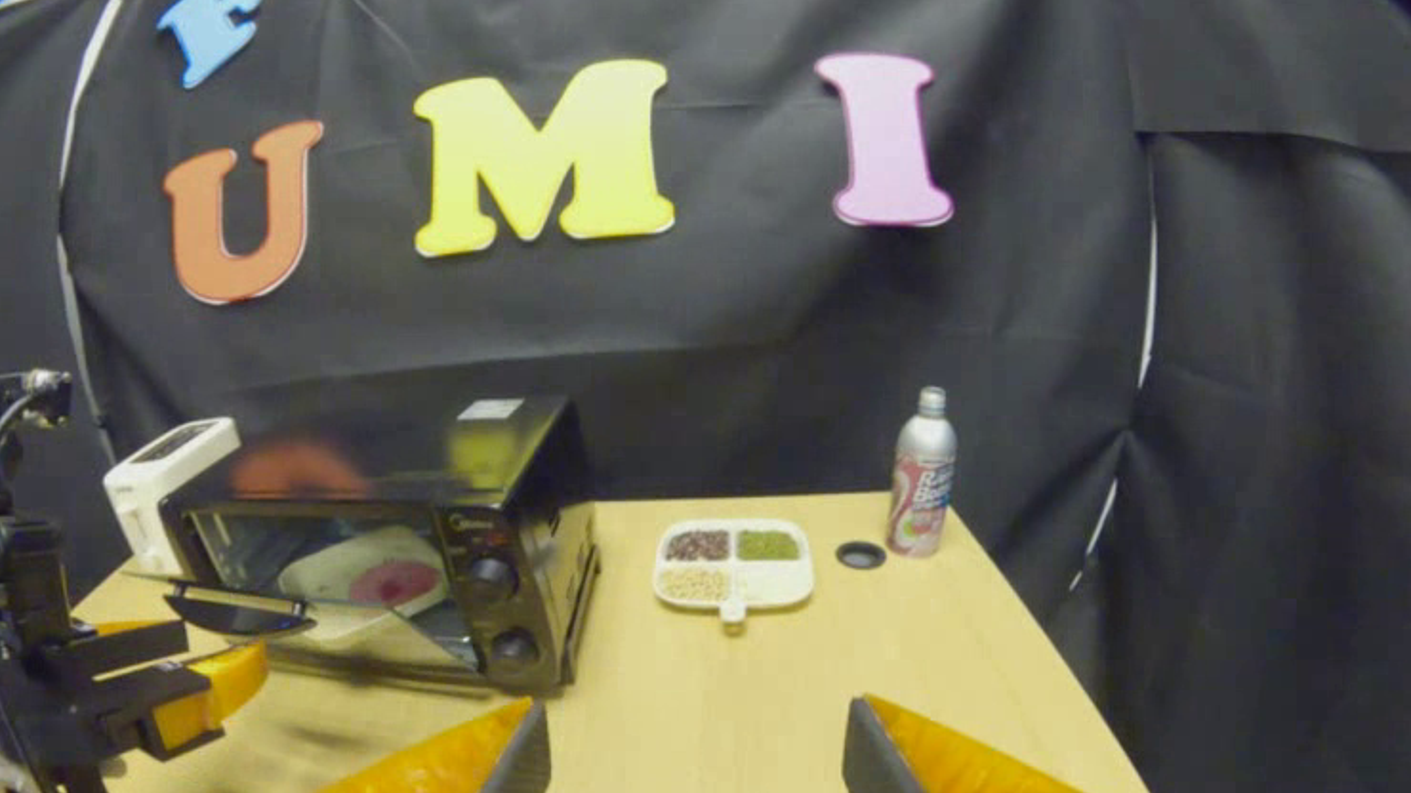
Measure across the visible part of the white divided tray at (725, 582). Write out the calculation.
Actual size ≈ 16.3 cm
Edges: (653, 571), (813, 571)
Apparent size = 813 − 653 = 160 px
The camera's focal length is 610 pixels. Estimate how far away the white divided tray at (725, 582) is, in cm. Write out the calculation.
Distance = focal length × actual size / apparent size = 610 × 16.3 / 160 = 62.1 cm
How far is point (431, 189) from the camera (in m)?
0.677
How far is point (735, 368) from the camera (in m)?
0.781
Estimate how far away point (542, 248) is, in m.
0.721
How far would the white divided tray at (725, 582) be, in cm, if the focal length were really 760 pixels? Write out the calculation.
Distance = focal length × actual size / apparent size = 760 × 16.3 / 160 = 77.4 cm
